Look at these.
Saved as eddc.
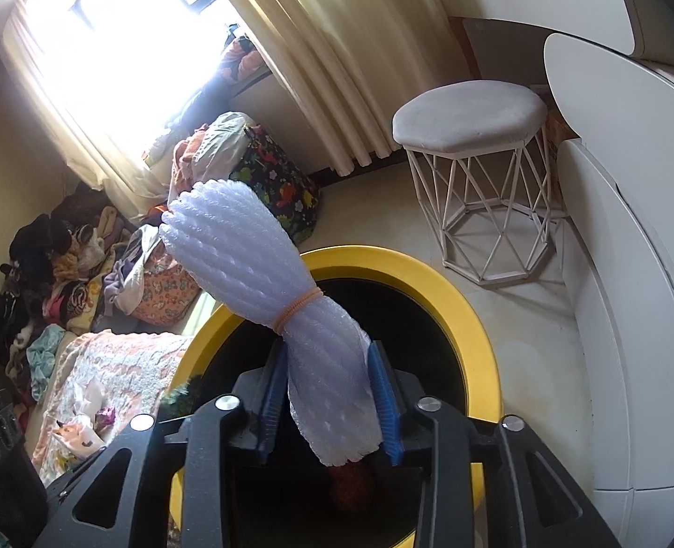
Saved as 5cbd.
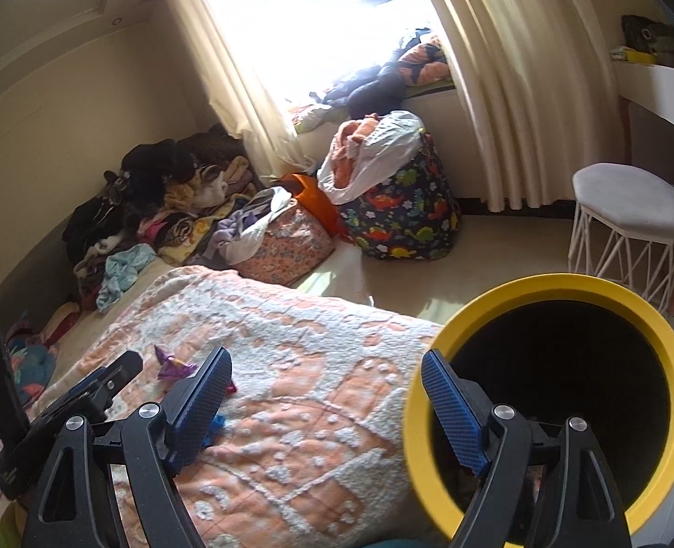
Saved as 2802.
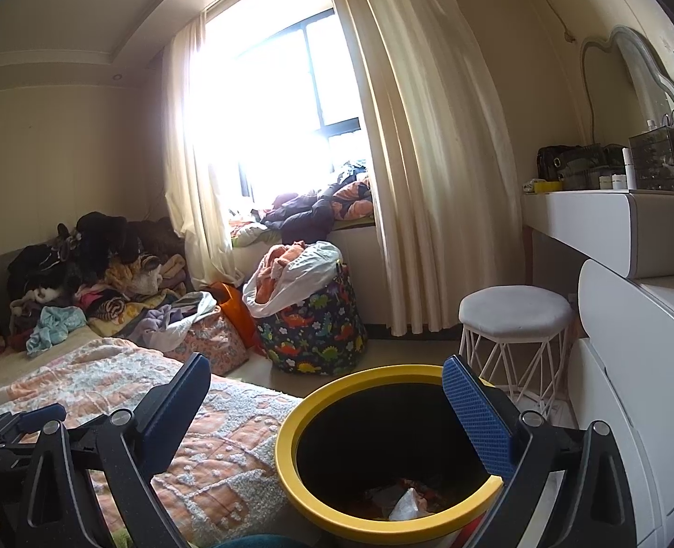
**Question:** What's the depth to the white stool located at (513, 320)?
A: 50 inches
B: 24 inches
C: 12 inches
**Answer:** B

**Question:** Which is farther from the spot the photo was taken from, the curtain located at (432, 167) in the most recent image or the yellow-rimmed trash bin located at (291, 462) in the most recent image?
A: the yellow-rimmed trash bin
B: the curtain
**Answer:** B

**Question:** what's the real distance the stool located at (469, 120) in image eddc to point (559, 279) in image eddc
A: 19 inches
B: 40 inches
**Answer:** A

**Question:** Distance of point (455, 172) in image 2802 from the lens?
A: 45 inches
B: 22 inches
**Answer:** A

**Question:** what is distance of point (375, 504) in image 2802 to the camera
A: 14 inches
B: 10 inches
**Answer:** A

